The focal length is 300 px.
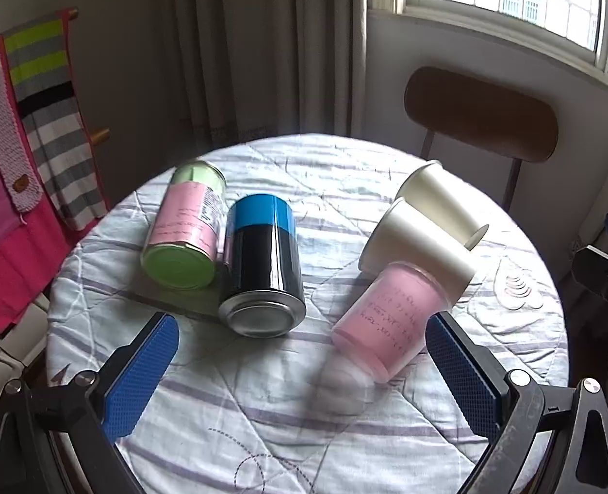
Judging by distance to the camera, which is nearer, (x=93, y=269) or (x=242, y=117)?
(x=93, y=269)

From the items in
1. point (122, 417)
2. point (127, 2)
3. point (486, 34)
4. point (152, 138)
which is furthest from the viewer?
point (152, 138)

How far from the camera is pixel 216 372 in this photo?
0.205m

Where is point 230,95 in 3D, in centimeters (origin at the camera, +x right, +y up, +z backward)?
(-27.8, 57.2, -100.8)

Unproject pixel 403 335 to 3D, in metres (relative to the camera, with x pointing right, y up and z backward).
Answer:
(0.062, -0.056, -0.175)

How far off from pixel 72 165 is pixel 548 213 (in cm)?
148.5

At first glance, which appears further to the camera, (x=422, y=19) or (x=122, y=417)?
(x=422, y=19)

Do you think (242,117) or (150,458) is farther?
(242,117)

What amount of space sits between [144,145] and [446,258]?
133.7 cm

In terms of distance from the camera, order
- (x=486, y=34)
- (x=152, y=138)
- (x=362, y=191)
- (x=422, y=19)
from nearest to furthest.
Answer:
1. (x=362, y=191)
2. (x=486, y=34)
3. (x=422, y=19)
4. (x=152, y=138)

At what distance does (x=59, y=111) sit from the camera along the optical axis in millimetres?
598

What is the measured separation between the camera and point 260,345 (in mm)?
223

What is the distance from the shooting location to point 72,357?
19.7cm

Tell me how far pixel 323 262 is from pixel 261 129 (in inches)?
35.20

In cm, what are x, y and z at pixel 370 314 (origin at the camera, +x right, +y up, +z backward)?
(4.2, -4.3, -18.4)

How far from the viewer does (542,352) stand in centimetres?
19.3

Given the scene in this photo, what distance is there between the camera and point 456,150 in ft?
2.514

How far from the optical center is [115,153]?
102.8 cm

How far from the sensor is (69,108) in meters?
0.624

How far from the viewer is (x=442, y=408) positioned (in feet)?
0.580

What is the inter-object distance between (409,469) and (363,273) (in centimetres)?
17.3

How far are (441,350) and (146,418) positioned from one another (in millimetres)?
202

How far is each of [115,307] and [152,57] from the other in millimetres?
1261
